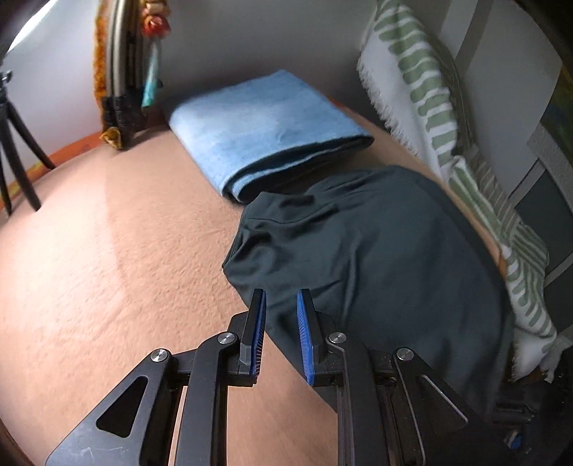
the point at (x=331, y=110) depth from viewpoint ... 12.0 inches.
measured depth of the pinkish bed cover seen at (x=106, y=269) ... 5.8 inches.
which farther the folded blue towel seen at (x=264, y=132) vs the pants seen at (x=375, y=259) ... The folded blue towel.
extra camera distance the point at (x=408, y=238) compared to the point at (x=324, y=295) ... 1.1 inches.
